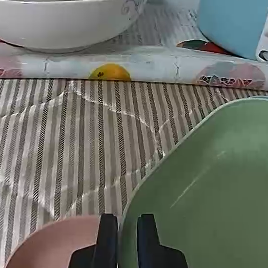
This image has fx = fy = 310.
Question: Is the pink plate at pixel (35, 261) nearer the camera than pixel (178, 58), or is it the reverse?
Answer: The pink plate at pixel (35, 261)

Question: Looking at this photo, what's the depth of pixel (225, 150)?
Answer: 6.7 in

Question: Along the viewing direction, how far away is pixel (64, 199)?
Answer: 8.2 in

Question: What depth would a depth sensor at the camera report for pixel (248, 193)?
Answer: 6.4 in

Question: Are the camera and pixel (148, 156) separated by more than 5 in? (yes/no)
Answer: Yes

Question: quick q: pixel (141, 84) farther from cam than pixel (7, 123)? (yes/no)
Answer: Yes

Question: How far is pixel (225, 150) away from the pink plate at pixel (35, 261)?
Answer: 5.0 in

